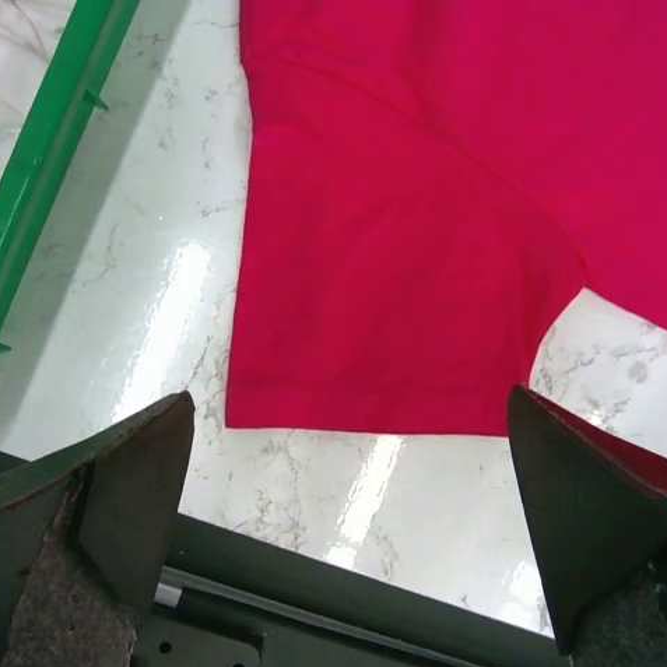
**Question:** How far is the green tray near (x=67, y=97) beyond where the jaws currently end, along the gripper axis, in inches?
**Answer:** Approximately 4.9 in

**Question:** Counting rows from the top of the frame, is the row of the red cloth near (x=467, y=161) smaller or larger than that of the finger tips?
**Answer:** Smaller

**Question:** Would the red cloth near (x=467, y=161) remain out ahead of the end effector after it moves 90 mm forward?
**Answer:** Yes

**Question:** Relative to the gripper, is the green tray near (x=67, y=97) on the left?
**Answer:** Yes

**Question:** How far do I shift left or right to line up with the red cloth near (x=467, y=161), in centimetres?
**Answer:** 6.4 cm right

